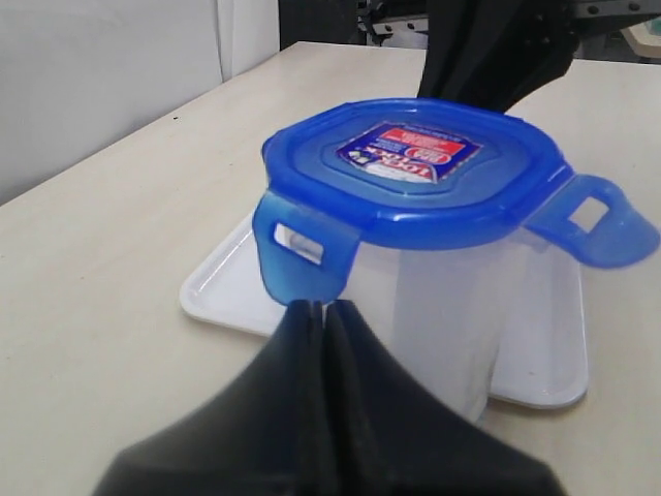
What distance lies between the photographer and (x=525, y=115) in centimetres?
62.6

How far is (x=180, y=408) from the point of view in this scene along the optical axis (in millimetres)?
285

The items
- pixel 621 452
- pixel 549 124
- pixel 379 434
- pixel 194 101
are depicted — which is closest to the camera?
pixel 379 434

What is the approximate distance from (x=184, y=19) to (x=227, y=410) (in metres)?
0.71

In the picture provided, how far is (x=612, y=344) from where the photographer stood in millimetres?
313

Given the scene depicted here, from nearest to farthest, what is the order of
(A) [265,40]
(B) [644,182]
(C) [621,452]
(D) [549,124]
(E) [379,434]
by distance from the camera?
(E) [379,434] < (C) [621,452] < (B) [644,182] < (D) [549,124] < (A) [265,40]

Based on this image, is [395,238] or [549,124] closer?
[395,238]

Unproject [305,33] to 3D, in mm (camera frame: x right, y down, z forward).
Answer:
(-47, -387, 1034)

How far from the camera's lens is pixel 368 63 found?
852mm

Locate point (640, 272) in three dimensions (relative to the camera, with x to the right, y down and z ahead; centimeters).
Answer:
(22.5, 3.4, 37.0)

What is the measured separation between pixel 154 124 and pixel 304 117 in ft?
0.63

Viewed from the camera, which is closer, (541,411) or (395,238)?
(395,238)

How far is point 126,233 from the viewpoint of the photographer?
0.44m

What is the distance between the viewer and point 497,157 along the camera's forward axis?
15.0 cm

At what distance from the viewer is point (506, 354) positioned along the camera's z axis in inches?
11.98

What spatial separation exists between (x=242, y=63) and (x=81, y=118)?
1.080ft

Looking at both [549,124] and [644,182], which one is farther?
[549,124]

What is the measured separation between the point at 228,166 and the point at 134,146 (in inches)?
5.28

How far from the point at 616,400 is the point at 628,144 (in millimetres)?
364

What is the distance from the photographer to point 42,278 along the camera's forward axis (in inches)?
15.41

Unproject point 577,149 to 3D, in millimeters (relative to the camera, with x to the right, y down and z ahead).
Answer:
(263, -80, 541)

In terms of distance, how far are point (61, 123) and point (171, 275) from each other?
0.27 meters

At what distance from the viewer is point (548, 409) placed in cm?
27.6
